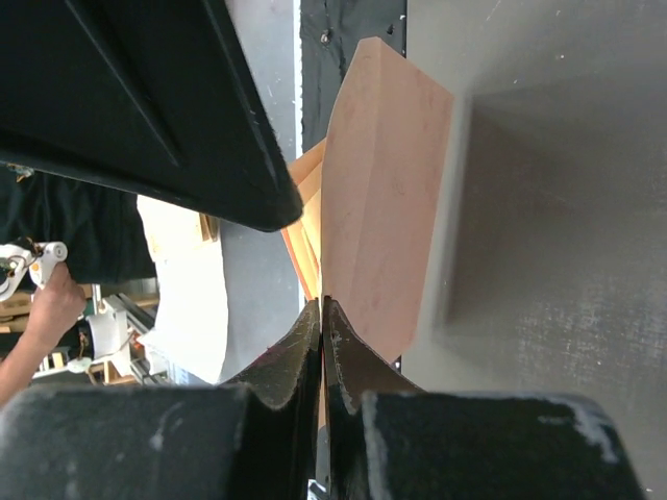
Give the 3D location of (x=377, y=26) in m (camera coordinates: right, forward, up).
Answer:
(0.032, 0.288, 0.161)

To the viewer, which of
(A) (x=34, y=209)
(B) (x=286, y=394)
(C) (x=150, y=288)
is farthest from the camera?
(C) (x=150, y=288)

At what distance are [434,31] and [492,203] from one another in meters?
0.116

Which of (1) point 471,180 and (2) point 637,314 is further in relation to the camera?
(1) point 471,180

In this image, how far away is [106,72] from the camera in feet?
0.297

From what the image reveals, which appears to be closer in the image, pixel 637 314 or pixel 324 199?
pixel 324 199

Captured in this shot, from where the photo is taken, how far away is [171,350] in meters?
0.652

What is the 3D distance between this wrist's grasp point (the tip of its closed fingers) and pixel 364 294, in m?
0.031

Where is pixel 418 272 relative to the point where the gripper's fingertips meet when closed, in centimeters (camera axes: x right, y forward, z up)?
(4.9, 6.8, 1.0)

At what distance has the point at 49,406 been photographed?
0.032 metres

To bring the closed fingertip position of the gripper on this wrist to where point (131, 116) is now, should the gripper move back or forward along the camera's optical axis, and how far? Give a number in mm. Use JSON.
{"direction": "back", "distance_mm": 50}

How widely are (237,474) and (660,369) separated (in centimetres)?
22.0

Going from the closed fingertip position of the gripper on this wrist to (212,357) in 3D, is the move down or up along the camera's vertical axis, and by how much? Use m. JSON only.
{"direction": "down", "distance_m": 0.122}

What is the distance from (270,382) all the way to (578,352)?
19.1 centimetres

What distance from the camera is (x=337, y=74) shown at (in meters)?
0.322

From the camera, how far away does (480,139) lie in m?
0.239

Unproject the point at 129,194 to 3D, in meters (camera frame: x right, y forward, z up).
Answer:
(-0.440, 0.878, 0.128)

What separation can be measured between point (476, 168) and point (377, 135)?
10.6 cm

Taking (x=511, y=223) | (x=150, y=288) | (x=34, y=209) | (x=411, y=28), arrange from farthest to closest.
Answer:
(x=150, y=288)
(x=34, y=209)
(x=411, y=28)
(x=511, y=223)

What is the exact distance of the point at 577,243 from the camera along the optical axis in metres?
0.204

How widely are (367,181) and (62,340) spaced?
979 mm

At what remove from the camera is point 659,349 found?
0.599 feet

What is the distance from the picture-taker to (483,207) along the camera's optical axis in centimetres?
24.3

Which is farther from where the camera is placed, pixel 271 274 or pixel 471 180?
pixel 271 274

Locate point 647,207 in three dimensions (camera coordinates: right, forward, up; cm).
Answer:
(14.0, 18.0, 2.0)

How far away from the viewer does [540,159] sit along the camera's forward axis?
0.214 metres

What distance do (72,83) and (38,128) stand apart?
0.042ft
